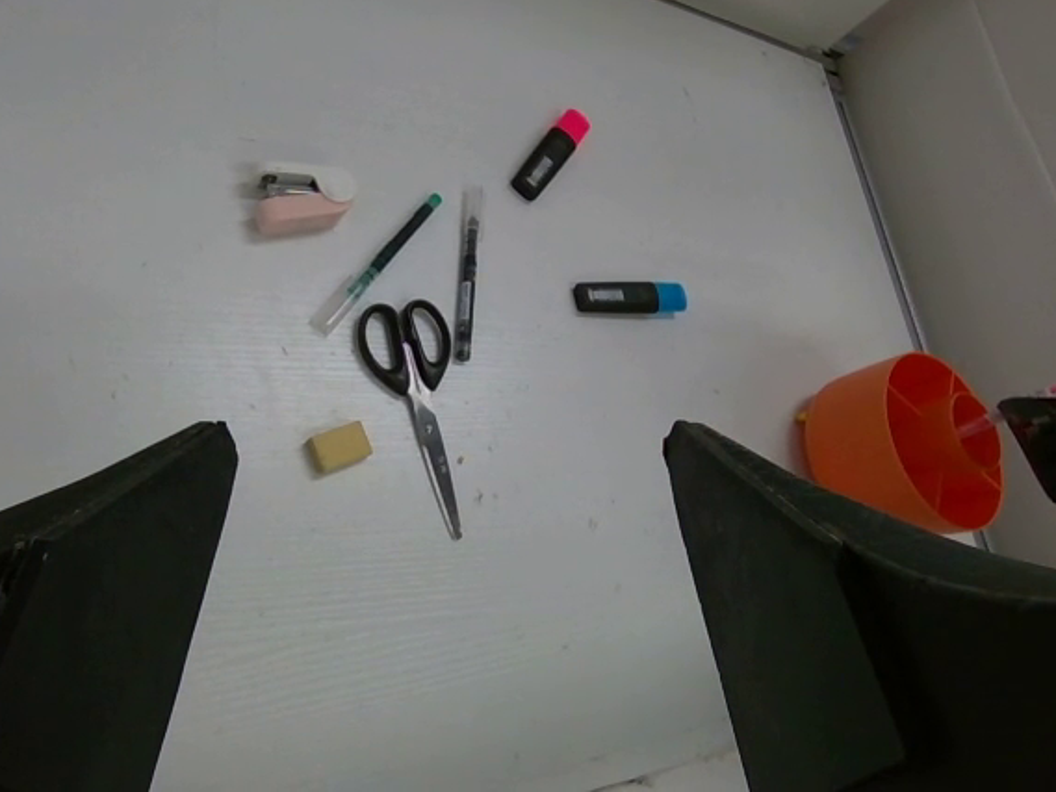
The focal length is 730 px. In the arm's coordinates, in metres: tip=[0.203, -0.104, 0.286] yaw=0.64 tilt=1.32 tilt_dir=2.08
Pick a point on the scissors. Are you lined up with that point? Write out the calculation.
Scissors: at (412, 373)
Going straight down, the gripper lands at: (224, 575)
Gap right in the picture ≈ 0.101 m
Gap up in the picture ≈ 0.131 m
Picture right, in the arm's axes = (cos(yaw), sin(yaw)) = (cos(0.64), sin(0.64)) = (0.802, 0.597)
Picture up, in the arm's axes = (-sin(yaw), cos(yaw)) = (-0.597, 0.802)
Move = gap right × picture right + gap up × picture up = 0.101 × (0.802, 0.597) + 0.131 × (-0.597, 0.802) = (0.003, 0.165) m
Target = tip + move = (0.203, -0.104) + (0.003, 0.165) = (0.206, 0.061) m
Length of the move = √(0.003² + 0.165²) = 0.165 m
Lined up (within 0.02 m)? 0.165 ≥ 0.02, so no
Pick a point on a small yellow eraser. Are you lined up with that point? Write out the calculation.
Small yellow eraser: at (344, 447)
Going straight down, the gripper lands at: (224, 575)
Gap right in the picture ≈ 0.058 m
Gap up in the picture ≈ 0.074 m
Picture right, in the arm's axes = (cos(yaw), sin(yaw)) = (cos(0.64), sin(0.64)) = (0.802, 0.597)
Picture up, in the arm's axes = (-sin(yaw), cos(yaw)) = (-0.597, 0.802)
Move = gap right × picture right + gap up × picture up = 0.058 × (0.802, 0.597) + 0.074 × (-0.597, 0.802) = (0.002, 0.094) m
Target = tip + move = (0.203, -0.104) + (0.002, 0.094) = (0.205, -0.010) m
Length of the move = √(0.002² + 0.094²) = 0.094 m
Lined up (within 0.02 m)? 0.094 ≥ 0.02, so no
